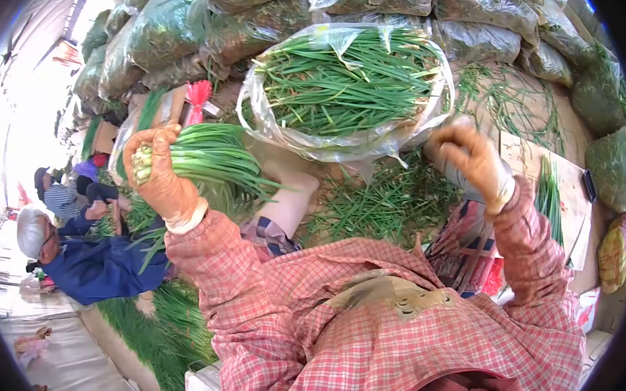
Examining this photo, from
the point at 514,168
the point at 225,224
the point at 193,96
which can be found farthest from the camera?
the point at 193,96

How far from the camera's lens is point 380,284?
0.36m

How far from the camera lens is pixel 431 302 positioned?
9.05 inches

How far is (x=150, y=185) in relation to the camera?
0.18 meters

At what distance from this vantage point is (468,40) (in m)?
0.61

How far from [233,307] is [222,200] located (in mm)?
278

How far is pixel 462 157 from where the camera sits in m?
0.23

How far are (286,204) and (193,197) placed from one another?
46.2cm

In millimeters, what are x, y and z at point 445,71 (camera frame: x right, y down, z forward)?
(387, -357, 481)

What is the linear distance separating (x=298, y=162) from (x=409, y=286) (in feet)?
2.28

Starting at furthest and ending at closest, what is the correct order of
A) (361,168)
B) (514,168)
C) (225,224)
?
(361,168) > (514,168) > (225,224)

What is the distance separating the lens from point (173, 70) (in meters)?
0.84

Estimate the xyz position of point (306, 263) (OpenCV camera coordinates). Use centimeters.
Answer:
(-1.3, 15.1, 48.0)

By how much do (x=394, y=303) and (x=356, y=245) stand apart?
0.25 m

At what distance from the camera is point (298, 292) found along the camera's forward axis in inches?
16.94

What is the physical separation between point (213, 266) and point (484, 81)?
1.25 m

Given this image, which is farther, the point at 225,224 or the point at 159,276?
the point at 159,276

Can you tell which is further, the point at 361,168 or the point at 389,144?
the point at 361,168

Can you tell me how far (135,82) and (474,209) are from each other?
1.73 metres

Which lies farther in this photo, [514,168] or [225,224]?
[514,168]

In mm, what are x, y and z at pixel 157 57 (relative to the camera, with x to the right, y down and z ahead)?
(-717, -638, 682)

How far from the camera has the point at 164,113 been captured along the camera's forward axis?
2.719 feet

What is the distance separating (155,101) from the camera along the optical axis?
2.883ft
